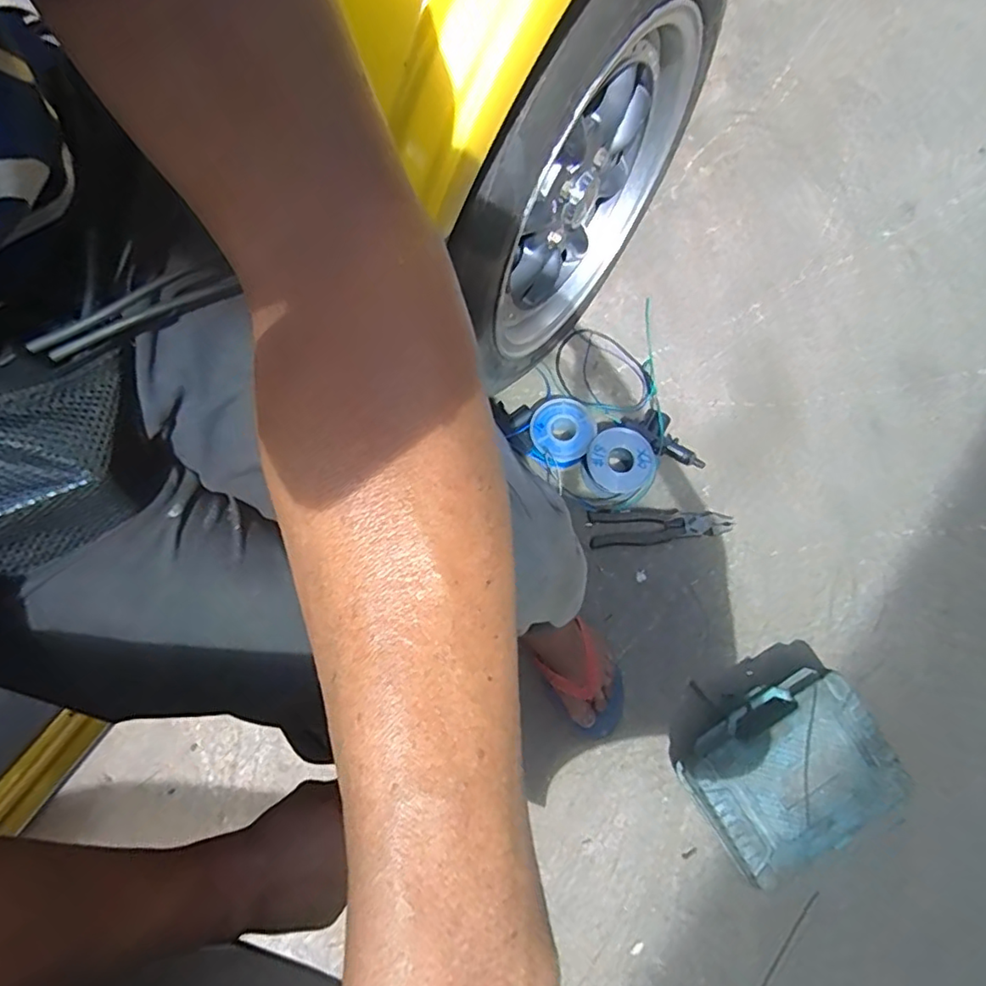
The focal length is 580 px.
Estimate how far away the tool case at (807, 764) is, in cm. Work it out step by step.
Edge pixels: (708, 822), (870, 714)
True size across the view ≈ 25.6 cm
Size in the image = √((870 − 708)² + (822 − 714)²) = 195 px
Depth = focal length × true size / size in the image = 580 × 25.6 / 195 = 76.1 cm
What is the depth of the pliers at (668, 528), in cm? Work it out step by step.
Edge pixels: (586, 526), (731, 517)
True size across the view ≈ 22.1 cm
Size in the image = √((731 − 586)² + (526 − 517)²) = 145 px
Depth = focal length × true size / size in the image = 580 × 22.1 / 145 = 88.4 cm
